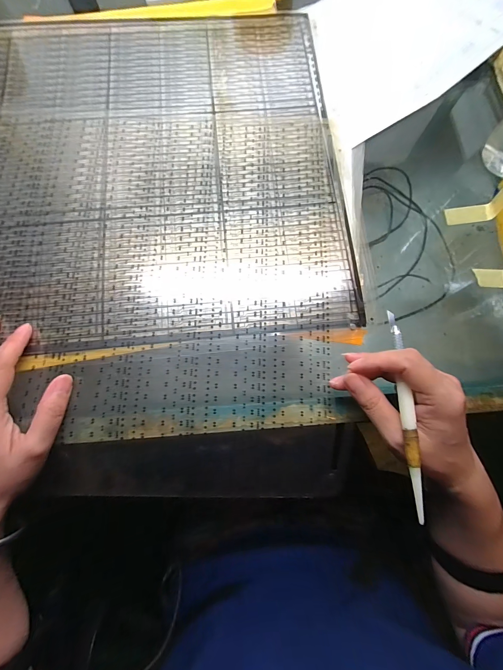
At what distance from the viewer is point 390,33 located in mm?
387

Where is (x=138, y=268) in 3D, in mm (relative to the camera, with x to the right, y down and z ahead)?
(-111, -65, 283)

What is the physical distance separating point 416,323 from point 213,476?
396 mm

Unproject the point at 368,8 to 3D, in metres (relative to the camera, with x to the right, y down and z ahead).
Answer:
(0.162, -0.449, 0.397)

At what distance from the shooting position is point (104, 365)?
10.34 inches

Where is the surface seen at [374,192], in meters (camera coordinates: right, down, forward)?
(0.211, -0.246, 0.496)

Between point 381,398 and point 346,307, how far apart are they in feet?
0.312

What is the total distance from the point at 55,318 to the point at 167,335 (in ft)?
0.355

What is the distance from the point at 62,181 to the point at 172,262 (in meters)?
0.156

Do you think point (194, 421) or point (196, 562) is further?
point (196, 562)

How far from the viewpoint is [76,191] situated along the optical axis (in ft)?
1.001

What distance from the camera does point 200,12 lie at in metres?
0.382

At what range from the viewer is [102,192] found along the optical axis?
0.306 m

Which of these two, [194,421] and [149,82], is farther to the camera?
[149,82]

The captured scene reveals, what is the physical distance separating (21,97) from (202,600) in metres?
0.675

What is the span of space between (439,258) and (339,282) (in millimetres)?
318

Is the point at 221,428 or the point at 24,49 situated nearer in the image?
the point at 221,428

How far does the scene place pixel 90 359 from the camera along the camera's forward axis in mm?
264

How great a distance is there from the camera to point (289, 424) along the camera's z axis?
0.259 meters

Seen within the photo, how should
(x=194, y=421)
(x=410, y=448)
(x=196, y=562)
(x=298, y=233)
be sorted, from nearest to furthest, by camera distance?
(x=410, y=448) < (x=194, y=421) < (x=298, y=233) < (x=196, y=562)

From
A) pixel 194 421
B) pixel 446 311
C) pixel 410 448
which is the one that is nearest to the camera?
pixel 410 448

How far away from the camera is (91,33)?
1.204 feet

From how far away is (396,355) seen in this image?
20.8cm
